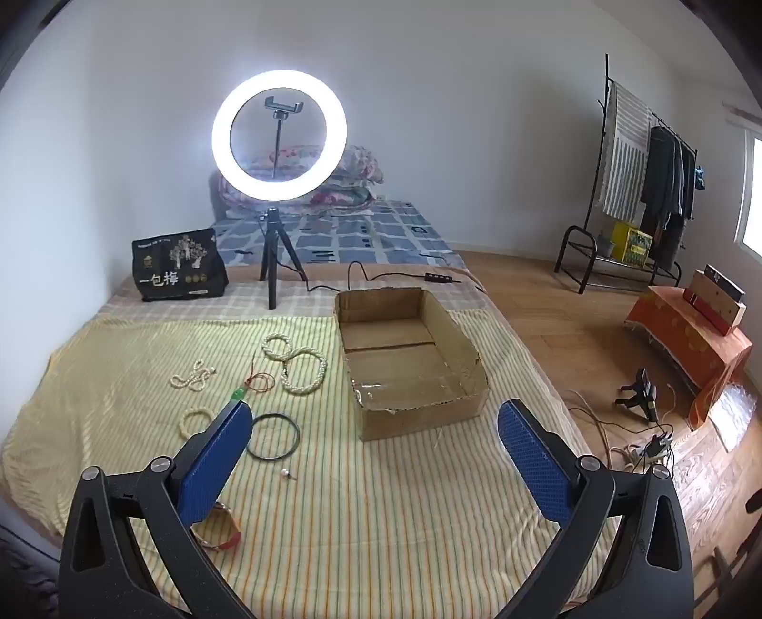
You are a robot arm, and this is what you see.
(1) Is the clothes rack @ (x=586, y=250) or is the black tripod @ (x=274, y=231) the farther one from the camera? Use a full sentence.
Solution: Of the clothes rack @ (x=586, y=250) and the black tripod @ (x=274, y=231), the one sitting further away is the clothes rack.
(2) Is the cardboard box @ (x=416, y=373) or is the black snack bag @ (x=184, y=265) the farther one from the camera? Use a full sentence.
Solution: Of the cardboard box @ (x=416, y=373) and the black snack bag @ (x=184, y=265), the one sitting further away is the black snack bag.
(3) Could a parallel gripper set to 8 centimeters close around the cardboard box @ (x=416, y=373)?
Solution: No.
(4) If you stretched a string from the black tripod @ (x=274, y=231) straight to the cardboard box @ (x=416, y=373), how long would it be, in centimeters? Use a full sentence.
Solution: Taking depth into account, the black tripod @ (x=274, y=231) and the cardboard box @ (x=416, y=373) are 39.3 centimeters apart.
